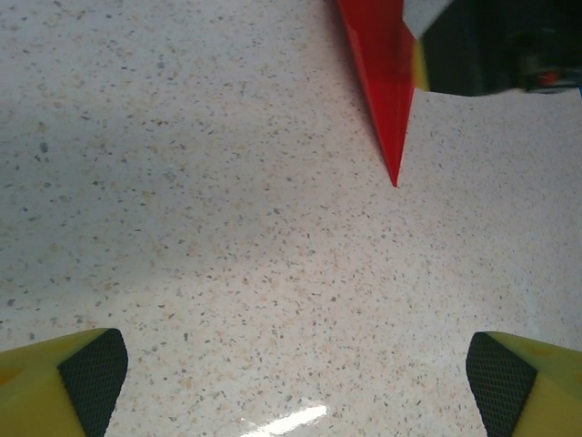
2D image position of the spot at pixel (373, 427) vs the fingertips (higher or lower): lower
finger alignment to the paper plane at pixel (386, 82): 2.9 inches right, 1.6 inches up
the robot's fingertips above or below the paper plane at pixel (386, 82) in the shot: below
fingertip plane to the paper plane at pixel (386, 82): 9.6 inches
